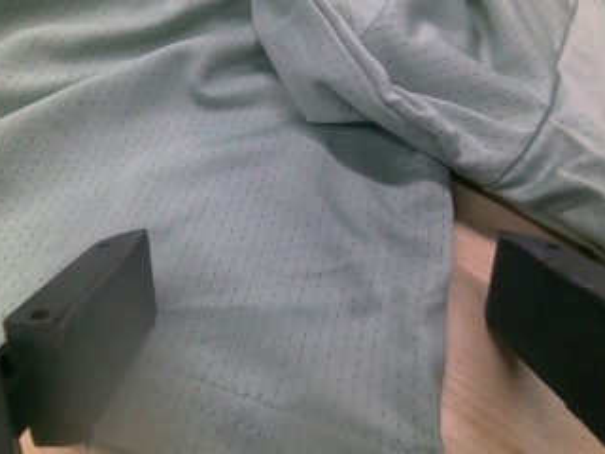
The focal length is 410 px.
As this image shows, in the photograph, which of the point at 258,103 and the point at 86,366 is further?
the point at 258,103

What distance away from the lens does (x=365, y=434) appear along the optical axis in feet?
0.325

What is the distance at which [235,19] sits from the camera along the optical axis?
153 mm

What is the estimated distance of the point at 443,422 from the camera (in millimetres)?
103

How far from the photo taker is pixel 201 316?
0.103 metres

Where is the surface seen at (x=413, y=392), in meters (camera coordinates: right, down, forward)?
(0.027, 0.041, 0.103)

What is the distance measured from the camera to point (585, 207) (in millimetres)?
123

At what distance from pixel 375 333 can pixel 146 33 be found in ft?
0.418

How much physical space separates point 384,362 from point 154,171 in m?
0.086

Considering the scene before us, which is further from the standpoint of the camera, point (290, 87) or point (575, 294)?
point (290, 87)

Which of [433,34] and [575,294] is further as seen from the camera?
[433,34]

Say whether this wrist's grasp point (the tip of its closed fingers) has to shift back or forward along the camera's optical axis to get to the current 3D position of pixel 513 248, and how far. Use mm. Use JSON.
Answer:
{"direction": "back", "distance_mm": 24}

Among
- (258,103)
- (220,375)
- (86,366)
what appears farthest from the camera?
(258,103)

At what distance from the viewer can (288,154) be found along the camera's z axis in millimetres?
133

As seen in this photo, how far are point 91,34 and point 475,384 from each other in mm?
162

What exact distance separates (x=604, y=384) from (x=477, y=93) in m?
0.098

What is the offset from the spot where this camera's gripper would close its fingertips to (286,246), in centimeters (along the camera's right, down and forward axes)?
(-0.8, -0.1, 0.7)

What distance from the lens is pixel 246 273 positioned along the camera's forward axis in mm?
115

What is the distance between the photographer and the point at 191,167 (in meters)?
0.126

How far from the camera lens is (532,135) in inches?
5.07

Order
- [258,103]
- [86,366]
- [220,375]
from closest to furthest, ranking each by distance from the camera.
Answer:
[86,366], [220,375], [258,103]

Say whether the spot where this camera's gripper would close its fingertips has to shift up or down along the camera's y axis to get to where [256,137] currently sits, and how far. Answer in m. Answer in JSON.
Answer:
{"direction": "up", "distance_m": 0.036}

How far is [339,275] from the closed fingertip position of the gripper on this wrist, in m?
0.012

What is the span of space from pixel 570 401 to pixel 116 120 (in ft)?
0.453

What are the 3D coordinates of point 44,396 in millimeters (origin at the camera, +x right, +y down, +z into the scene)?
(-38, 25, 59)

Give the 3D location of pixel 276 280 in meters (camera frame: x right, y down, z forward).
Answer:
(-0.007, 0.015, 0.115)
